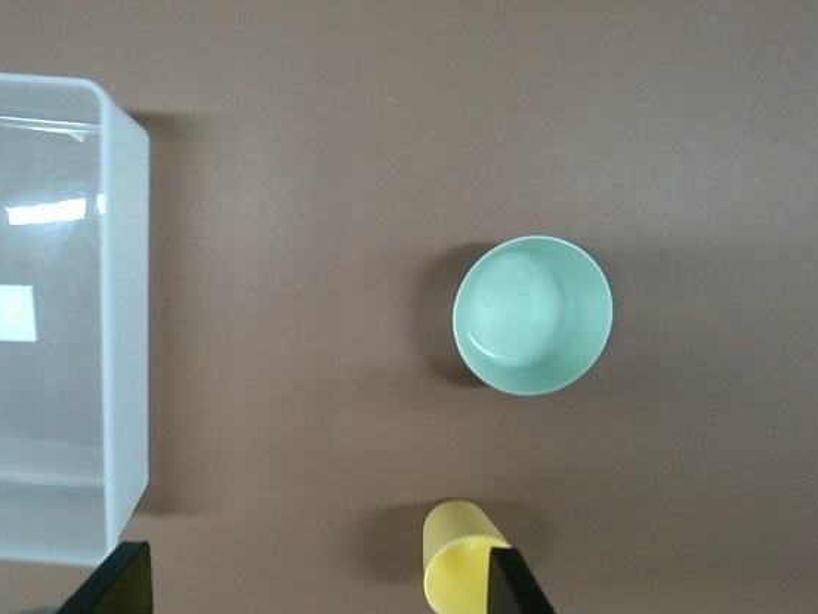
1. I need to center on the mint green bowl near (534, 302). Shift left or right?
right
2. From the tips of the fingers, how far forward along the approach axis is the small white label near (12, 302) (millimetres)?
307 millimetres
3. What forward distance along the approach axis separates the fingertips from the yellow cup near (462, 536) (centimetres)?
25.7 centimetres
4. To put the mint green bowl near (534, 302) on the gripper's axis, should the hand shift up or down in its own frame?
up
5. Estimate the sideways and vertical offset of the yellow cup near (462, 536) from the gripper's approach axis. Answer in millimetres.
right 89 millimetres and down 91 millimetres
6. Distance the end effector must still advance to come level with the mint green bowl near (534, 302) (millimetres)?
312 millimetres
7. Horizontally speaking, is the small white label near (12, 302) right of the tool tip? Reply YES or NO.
NO
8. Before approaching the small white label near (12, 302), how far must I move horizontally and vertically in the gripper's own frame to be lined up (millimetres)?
left 271 millimetres and up 84 millimetres
